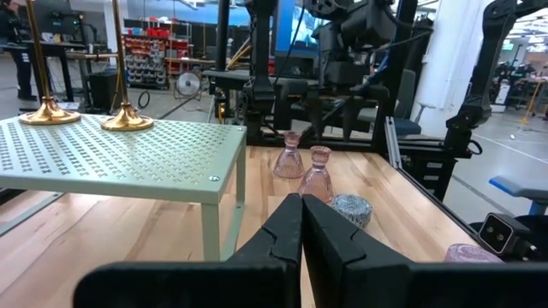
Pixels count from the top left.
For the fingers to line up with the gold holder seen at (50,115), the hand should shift 31.5 centimetres to the left.
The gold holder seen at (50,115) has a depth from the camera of 36.8 centimetres.
